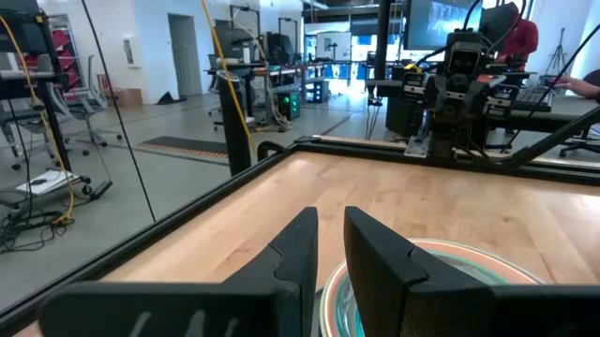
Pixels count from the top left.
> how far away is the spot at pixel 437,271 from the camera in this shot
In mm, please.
About 62 millimetres.
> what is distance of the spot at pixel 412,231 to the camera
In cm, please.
Approximately 44.4 centimetres.
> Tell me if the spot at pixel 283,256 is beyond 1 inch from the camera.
yep
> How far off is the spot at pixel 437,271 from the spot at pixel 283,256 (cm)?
About 3.2 centimetres, straight-line.
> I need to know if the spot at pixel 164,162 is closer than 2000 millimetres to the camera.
nope
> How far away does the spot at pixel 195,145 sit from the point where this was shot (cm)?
I'd estimate 383.7 centimetres.
